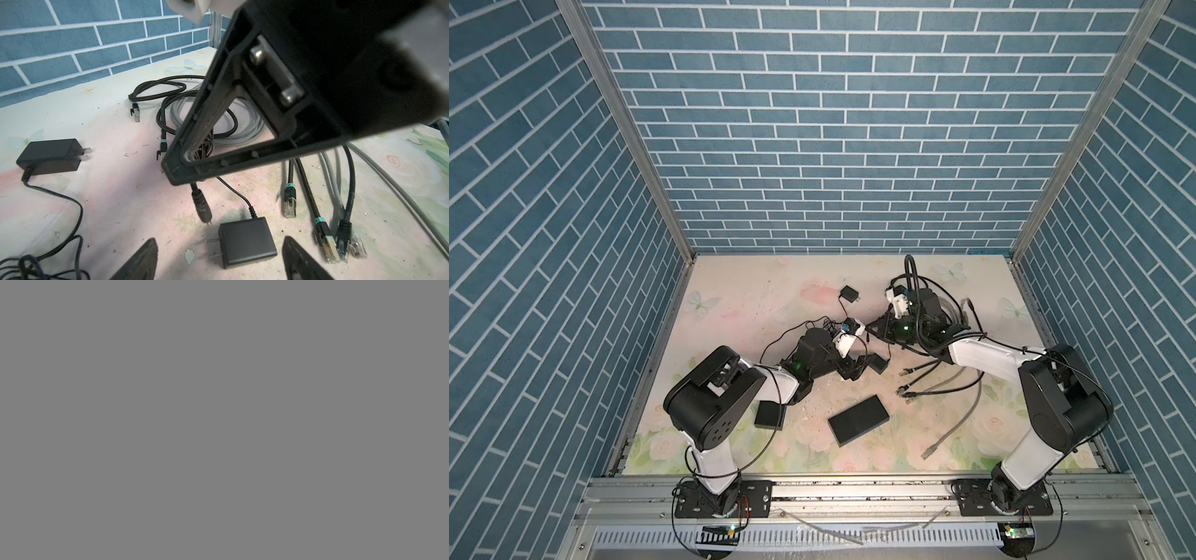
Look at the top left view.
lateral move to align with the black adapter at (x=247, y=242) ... 0.029 m to the right
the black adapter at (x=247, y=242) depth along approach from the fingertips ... 0.037 m
